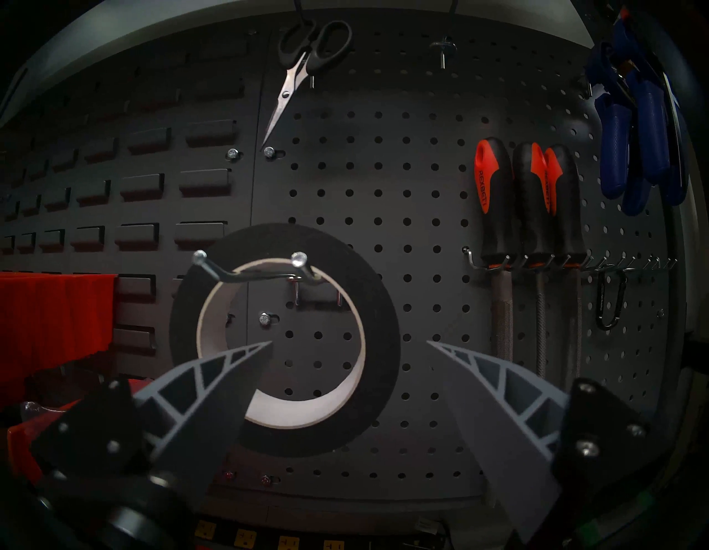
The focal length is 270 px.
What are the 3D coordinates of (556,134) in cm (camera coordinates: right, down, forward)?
(20.7, -13.8, 23.3)

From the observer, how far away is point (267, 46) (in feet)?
0.806

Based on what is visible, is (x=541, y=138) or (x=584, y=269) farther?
(x=541, y=138)

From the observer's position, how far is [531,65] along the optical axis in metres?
0.237

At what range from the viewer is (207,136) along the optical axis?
241 mm

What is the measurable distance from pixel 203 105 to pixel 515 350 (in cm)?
37.8

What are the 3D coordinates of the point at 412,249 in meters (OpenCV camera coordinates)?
(0.054, -0.020, 0.232)

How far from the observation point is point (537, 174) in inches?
7.95

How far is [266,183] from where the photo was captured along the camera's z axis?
0.786 feet

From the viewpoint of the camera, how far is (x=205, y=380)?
3.20 inches

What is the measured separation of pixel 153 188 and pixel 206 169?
5.7 centimetres

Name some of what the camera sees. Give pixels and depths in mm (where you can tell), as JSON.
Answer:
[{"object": "dark pegboard", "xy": [406, 192], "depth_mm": 235}, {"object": "black roll", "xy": [380, 326], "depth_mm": 116}, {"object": "metal hook", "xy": [246, 275]}]

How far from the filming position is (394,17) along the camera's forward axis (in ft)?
0.802

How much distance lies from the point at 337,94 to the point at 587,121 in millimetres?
267

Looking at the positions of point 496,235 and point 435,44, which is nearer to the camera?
point 496,235

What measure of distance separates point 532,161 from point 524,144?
1.9 cm

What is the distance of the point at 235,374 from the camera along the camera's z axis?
0.290 feet
